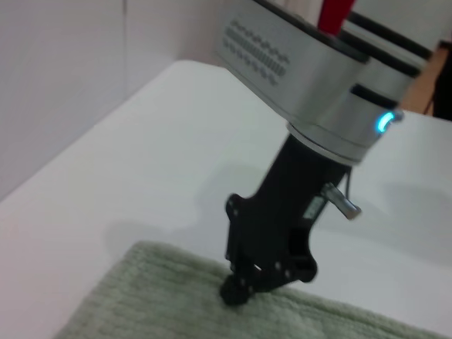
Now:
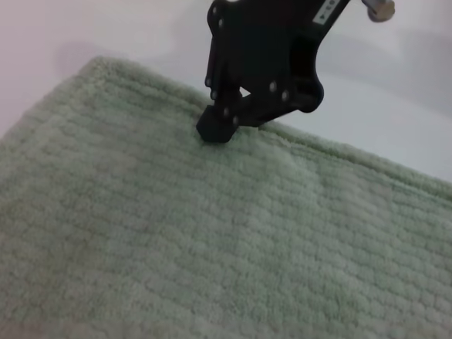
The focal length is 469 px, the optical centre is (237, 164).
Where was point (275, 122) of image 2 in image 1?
[284, 287]
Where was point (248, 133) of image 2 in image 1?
[263, 299]
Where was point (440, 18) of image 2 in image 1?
[418, 169]
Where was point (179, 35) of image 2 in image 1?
[200, 210]
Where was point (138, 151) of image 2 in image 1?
[174, 325]
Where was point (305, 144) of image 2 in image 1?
[311, 305]
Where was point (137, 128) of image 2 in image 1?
[173, 303]
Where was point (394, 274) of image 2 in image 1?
out of view
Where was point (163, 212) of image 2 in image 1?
out of view
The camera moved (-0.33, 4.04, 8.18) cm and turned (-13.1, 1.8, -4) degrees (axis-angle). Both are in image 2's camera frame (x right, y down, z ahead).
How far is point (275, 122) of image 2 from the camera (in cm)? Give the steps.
In image 1: (284, 287)
Lens distortion: small
Without the rotation = (284, 287) rotated by (13.1, -1.8, 4) degrees = (263, 179)
Disparity in y = 179 - 122 = 57 px
Pixels from centre = 179 - 164 = 15 px
Depth = (focal length × move down - pixels from centre × move ahead) / disparity = (469 × 4.04 - 15 × 8.18) / 57 = (1894.76 - 122.7) / 57 = 1772.06 / 57 = 31.1 cm
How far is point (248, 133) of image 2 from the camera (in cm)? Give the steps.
In image 1: (263, 299)
Lens distortion: small
Without the rotation = (263, 299) rotated by (13.1, -1.8, 4) degrees = (242, 189)
Disparity in y = 189 - 133 = 56 px
Pixels from centre = 189 - 164 = 25 px
Depth = (focal length × move down - pixels from centre × move ahead) / disparity = (469 × 4.04 - 25 × 8.18) / 56 = (1894.76 - 204.5) / 56 = 1690.26 / 56 = 30.2 cm
